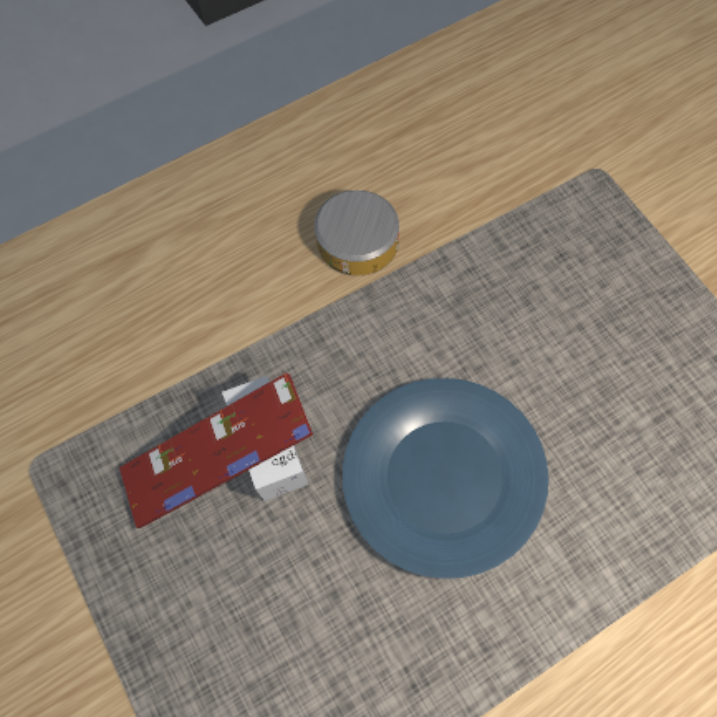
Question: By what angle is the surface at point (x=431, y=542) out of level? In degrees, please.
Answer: 21°

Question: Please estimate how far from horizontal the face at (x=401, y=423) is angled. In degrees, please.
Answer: 20°

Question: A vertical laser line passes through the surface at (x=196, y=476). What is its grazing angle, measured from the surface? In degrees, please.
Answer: 68°

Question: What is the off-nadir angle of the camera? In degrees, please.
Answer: 25°

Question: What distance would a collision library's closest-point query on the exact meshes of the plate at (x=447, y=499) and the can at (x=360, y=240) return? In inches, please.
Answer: 5.2 inches

